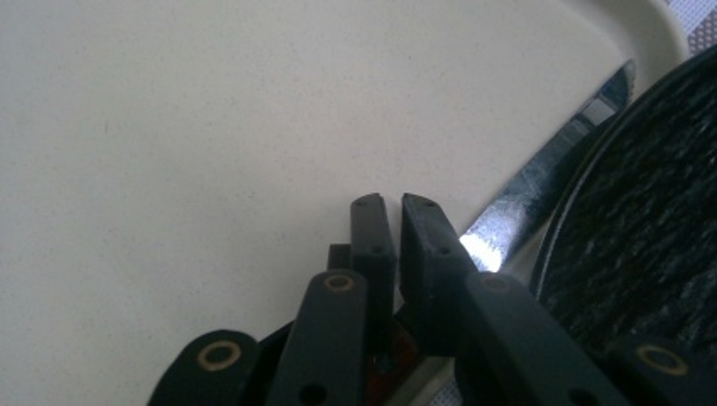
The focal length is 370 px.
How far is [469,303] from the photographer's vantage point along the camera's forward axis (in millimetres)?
67

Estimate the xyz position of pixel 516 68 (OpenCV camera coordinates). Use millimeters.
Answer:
(52, -44, 120)

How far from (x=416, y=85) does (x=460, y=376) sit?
0.292 ft

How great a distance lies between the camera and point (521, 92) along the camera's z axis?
0.118 m

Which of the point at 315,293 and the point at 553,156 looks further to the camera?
the point at 553,156

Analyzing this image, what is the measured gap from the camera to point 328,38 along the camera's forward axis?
0.420ft

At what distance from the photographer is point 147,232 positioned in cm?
12.3

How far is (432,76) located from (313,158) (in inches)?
1.88

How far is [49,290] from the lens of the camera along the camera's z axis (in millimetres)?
123

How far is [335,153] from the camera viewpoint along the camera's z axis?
121mm

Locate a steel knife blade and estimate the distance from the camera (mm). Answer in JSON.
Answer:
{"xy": [540, 181], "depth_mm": 111}

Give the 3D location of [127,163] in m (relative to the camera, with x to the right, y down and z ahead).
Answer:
(-0.080, -0.014, 0.128)

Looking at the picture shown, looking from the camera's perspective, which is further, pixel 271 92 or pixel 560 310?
pixel 271 92

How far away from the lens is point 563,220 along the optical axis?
0.089m

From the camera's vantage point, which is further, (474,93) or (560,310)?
(474,93)

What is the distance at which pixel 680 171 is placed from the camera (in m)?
0.093

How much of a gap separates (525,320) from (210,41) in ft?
0.438

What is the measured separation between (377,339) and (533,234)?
0.060m
